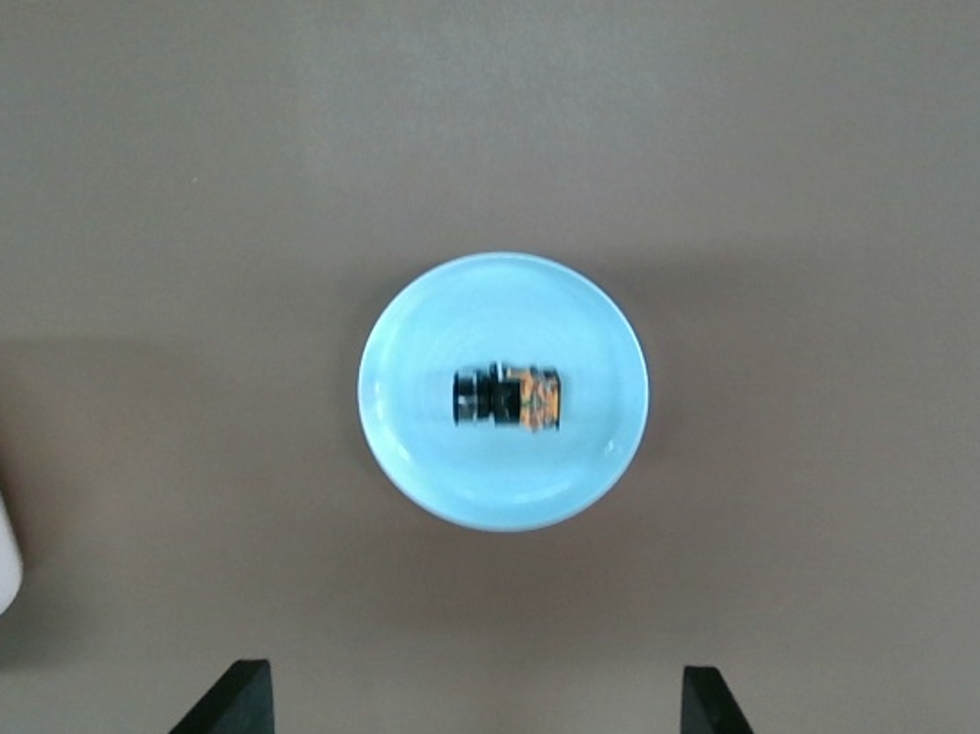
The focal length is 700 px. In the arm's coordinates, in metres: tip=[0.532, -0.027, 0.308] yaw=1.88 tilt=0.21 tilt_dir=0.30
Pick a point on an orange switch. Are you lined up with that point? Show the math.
Orange switch: pixel (511, 399)
Where the gripper would land: (508, 374)
Gap right in the image ≈ 0.002 m
Gap up in the image ≈ -0.013 m
Image right, in the arm's axes = (cos(yaw), sin(yaw)) = (cos(1.88), sin(1.88)) = (-0.304, 0.953)
Image up, in the arm's axes = (-sin(yaw), cos(yaw)) = (-0.953, -0.304)
Move = gap right × image right + gap up × image up = 0.002 × (-0.304, 0.953) + (-0.013) × (-0.953, -0.304) = (0.012, 0.006) m
Target = tip + move = (0.532, -0.027) + (0.012, 0.006) = (0.544, -0.021) m
Distance to move = √(0.012² + 0.006²) = 0.013 m
Lined up (within 0.02 m)? 0.013 < 0.02, so yes
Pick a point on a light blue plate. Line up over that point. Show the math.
Light blue plate: pixel (417, 338)
Where the gripper would land: (508, 374)
Gap right in the image ≈ -0.057 m
Gap up in the image ≈ 0.020 m
Image right, in the arm's axes = (cos(yaw), sin(yaw)) = (cos(1.88), sin(1.88)) = (-0.304, 0.953)
Image up, in the arm's axes = (-sin(yaw), cos(yaw)) = (-0.953, -0.304)
Move = gap right × image right + gap up × image up = -0.057 × (-0.304, 0.953) + 0.020 × (-0.953, -0.304) = (-0.002, -0.060) m
Target = tip + move = (0.532, -0.027) + (-0.002, -0.060) = (0.530, -0.087) m
Distance to move = √((-0.002)² + (-0.060)²) = 0.060 m
Already lined up (within 0.02 m)? 0.060 ≥ 0.02, so no
